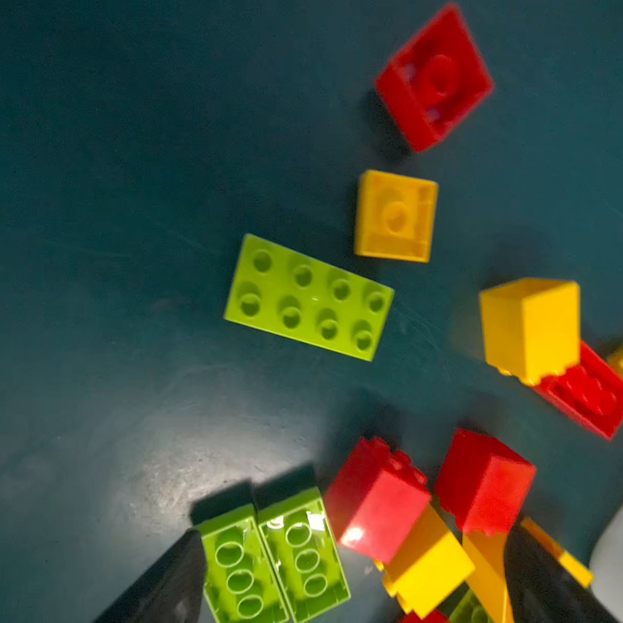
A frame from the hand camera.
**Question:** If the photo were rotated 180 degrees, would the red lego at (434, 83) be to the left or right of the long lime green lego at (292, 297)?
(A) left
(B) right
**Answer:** (A) left

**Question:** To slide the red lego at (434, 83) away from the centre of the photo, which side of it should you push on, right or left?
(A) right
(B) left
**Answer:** (B) left

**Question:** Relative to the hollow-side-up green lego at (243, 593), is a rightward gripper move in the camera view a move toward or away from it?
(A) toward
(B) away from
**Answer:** (B) away from

